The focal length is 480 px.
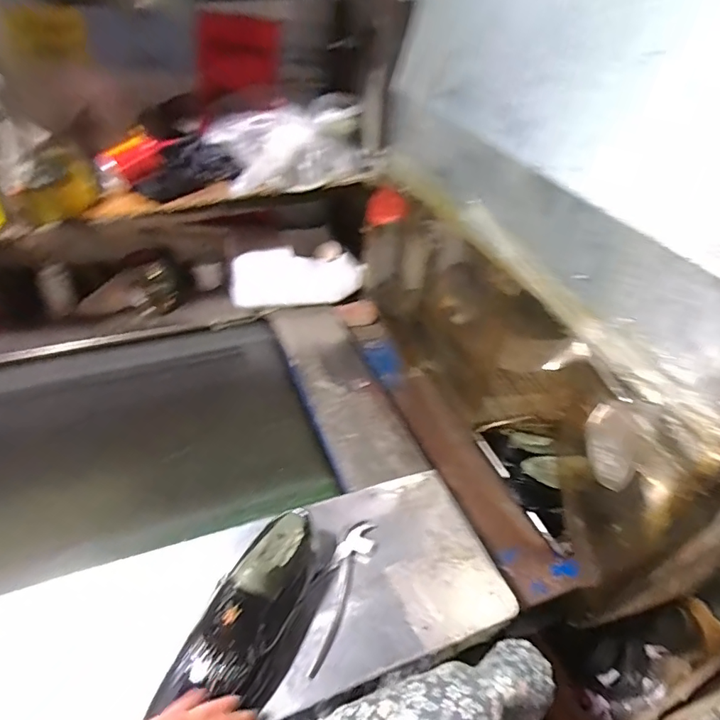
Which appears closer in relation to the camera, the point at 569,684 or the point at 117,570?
the point at 117,570

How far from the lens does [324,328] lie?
1.051 m

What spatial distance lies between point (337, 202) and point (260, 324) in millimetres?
366

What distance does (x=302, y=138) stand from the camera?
2.713 feet

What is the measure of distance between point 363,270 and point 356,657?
29.05 inches

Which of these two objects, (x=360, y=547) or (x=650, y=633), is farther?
(x=650, y=633)

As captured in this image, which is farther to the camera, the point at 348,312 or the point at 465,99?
the point at 348,312

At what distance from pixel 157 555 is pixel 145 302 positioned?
57.2cm

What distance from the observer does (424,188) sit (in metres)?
0.786

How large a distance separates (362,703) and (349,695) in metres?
0.039

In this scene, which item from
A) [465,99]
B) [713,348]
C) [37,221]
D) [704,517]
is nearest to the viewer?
[713,348]

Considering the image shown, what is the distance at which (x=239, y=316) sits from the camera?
3.308ft

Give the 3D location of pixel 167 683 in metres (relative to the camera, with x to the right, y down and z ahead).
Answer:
(-0.187, 0.316, 0.472)

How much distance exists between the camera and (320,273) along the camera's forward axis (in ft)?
3.329

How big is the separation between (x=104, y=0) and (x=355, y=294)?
0.684 meters

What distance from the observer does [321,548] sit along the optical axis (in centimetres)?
61.7

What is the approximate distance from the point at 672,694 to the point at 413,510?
675mm

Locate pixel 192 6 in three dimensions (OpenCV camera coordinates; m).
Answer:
(-0.295, -0.623, 0.853)

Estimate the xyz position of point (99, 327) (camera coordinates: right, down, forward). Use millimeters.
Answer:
(-508, -63, 944)

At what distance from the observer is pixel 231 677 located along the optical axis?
47.6 centimetres

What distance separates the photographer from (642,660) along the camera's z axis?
94.2cm

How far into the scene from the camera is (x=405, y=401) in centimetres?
96.9

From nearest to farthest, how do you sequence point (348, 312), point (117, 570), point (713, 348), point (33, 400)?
point (713, 348) → point (117, 570) → point (33, 400) → point (348, 312)
